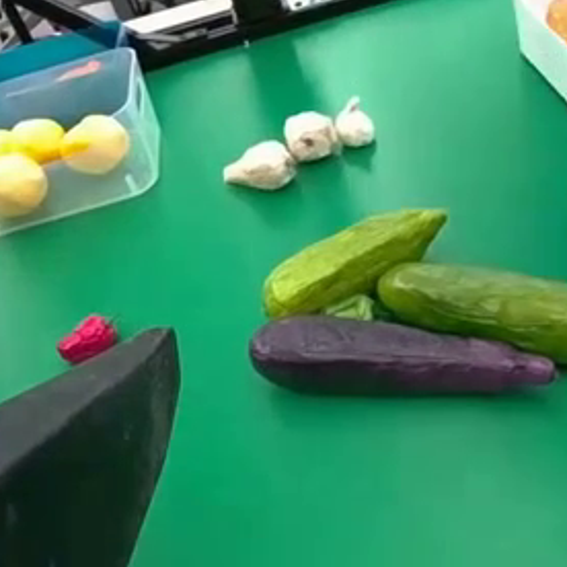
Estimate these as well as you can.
**With view-space z negative in front of the camera, would the cucumber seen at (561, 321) or the white garlic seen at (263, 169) have a z of smaller magnitude? Answer the white garlic or the cucumber.**
The cucumber

**Someone faces the lens and wants the purple eggplant. Starting from the cucumber, which way should they reach, their left or right?**
Right

**With image rows numbered from the top starting at zero, is the row number of the cucumber larger than that of the white garlic?**
Yes

**Looking from the camera, on which side of the purple eggplant would you find the cucumber, left or right?**
Right

**Which would a tape measure from the camera show a bigger reading for, the purple eggplant or the white garlic?**
The white garlic

